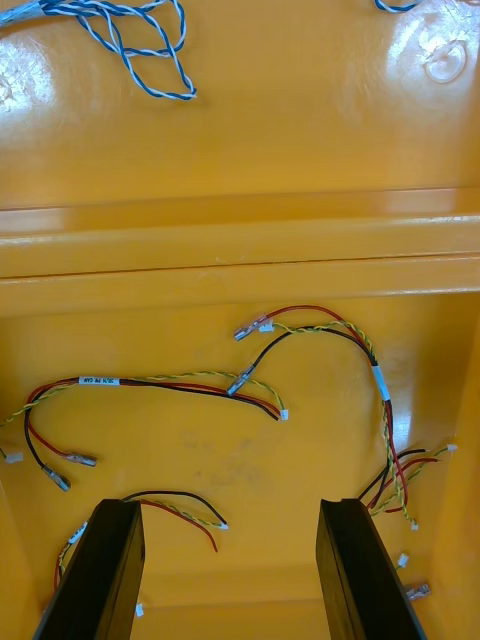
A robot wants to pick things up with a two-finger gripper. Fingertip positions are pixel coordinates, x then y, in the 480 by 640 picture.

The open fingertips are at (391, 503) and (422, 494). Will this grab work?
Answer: No

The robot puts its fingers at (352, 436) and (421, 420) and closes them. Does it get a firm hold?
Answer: Yes

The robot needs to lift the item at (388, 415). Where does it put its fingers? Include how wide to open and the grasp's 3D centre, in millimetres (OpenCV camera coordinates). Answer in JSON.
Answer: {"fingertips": [[364, 432], [409, 420]], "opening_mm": 29, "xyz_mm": [98, 67, 247]}

